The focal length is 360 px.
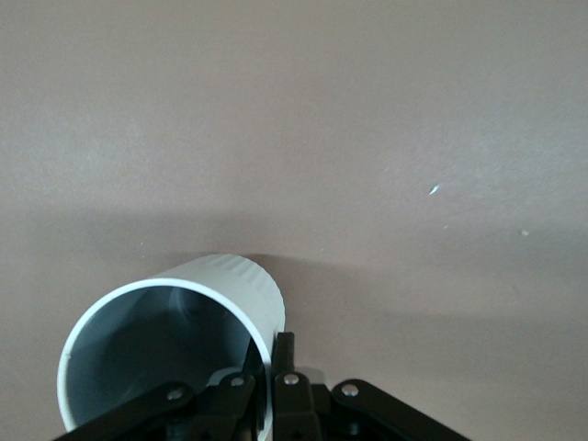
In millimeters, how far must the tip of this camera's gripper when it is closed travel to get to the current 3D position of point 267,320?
16

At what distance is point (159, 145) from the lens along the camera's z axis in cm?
23.1

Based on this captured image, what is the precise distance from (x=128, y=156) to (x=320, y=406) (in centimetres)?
19.9

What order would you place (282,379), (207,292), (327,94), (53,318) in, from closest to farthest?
(282,379) → (207,292) → (327,94) → (53,318)

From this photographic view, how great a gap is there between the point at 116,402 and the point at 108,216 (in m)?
0.124

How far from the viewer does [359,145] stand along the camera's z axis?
0.216 metres

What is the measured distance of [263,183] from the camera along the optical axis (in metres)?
0.226

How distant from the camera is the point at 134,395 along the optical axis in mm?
168

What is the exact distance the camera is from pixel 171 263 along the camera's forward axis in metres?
0.236

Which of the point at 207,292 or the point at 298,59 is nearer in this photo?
the point at 207,292

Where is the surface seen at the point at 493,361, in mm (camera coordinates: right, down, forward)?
(123, 87, 219)

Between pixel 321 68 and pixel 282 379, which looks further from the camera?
pixel 321 68

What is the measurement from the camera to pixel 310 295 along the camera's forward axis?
22.6 cm

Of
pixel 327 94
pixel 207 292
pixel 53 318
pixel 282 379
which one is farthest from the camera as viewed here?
pixel 53 318

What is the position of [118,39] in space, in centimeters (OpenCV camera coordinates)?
(-11.6, -11.9, 22.8)

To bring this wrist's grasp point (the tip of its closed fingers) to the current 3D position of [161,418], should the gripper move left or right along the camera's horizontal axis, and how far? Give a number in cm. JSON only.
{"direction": "left", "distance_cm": 2.8}

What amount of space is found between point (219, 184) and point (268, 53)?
0.087m

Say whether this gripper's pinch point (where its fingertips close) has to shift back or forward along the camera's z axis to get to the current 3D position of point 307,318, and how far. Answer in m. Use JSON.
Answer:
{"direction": "forward", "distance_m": 0.063}

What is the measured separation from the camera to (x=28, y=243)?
243 millimetres

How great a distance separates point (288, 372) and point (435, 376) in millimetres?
143

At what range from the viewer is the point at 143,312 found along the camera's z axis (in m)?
0.188

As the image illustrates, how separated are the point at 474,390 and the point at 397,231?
0.112 m

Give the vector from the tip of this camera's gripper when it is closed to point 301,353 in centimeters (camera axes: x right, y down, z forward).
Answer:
(1.4, 2.5, 6.5)

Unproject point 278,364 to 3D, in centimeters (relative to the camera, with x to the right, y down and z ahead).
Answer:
(-0.6, 5.2, 13.1)

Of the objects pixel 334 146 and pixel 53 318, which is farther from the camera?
pixel 53 318

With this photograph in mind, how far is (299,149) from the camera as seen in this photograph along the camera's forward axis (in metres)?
0.223

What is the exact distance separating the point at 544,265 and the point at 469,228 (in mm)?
51
